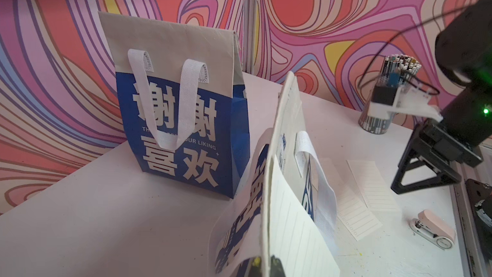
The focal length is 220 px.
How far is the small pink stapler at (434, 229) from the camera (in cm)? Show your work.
True size ~ 4.2 cm
Opposite edges: (427, 239), (442, 220)
Apparent size = sqrt((442 - 427)**2 + (239 - 220)**2) = 24 px
Depth = focal length * true size / apparent size = 220 * 4.2 / 24 = 38.5 cm
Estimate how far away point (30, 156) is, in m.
0.381
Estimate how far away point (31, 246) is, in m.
0.325
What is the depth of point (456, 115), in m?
0.269
